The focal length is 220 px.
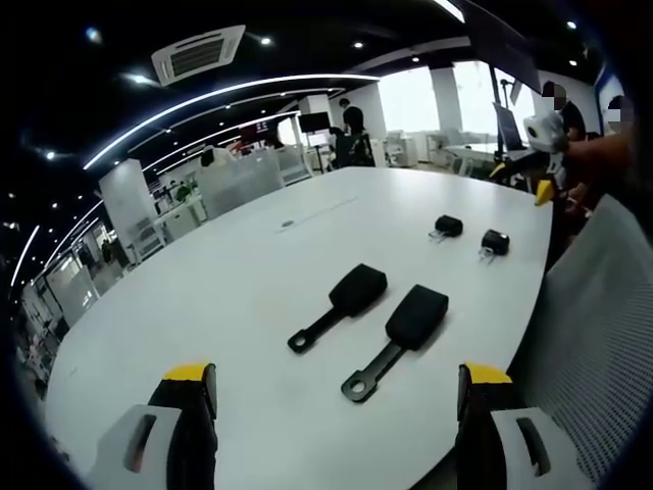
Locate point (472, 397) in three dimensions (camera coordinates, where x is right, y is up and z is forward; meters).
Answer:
(0.054, -0.054, 0.061)

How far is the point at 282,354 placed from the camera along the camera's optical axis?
250mm

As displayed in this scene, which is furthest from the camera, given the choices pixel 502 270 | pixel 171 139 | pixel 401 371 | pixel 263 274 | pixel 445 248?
pixel 171 139

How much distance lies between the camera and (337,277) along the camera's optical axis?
1.188ft

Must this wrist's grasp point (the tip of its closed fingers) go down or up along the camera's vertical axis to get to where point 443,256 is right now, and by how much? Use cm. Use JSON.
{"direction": "up", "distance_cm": 6.7}

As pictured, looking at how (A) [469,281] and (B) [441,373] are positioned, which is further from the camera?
(A) [469,281]

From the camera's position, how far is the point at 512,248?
0.313m

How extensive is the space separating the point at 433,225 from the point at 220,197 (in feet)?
3.485

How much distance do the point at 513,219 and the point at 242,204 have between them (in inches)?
46.97

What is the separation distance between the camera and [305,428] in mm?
166

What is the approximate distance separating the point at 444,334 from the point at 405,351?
0.052m

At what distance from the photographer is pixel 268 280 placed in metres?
0.395

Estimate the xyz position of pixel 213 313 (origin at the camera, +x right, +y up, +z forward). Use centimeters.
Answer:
(-22.5, -9.6, 34.2)

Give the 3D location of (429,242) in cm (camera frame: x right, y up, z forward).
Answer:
(17.8, 3.7, 39.1)

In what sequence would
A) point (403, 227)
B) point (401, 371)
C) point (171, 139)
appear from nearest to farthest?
point (401, 371)
point (403, 227)
point (171, 139)

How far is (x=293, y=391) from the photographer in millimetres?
204

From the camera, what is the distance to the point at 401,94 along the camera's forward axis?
12.293ft

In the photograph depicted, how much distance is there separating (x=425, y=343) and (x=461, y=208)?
418mm

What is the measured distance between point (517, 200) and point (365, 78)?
5.603 meters

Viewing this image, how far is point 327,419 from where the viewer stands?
0.172 m

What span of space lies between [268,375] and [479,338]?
25.3 cm

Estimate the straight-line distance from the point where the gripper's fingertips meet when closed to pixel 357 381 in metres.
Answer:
0.107

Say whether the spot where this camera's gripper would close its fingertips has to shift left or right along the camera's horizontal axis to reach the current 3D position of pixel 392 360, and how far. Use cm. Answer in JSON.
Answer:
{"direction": "right", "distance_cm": 5.5}

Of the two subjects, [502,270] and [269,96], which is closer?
[502,270]

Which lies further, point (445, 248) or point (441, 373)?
point (445, 248)

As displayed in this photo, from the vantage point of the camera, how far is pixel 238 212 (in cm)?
90.7

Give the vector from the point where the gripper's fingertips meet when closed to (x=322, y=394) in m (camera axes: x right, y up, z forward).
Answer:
(-0.018, -0.081, 0.081)
